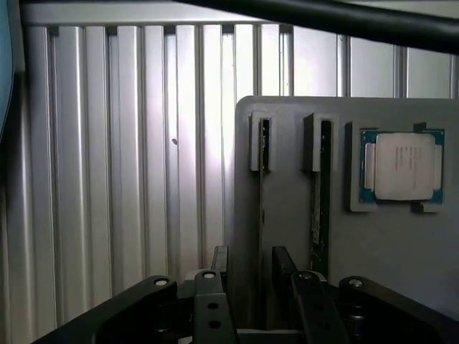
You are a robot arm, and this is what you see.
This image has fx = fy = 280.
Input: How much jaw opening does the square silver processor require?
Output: approx. 1.5 in
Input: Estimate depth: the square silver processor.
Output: approx. 6.9 in
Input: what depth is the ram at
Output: approx. 6.9 in
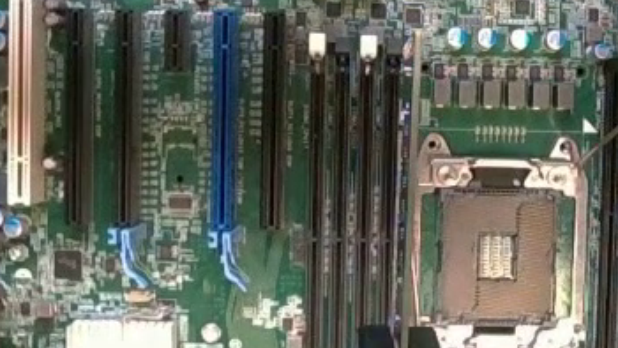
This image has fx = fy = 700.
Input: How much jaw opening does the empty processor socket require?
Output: approx. 1.9 in
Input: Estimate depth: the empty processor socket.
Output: approx. 11.6 in
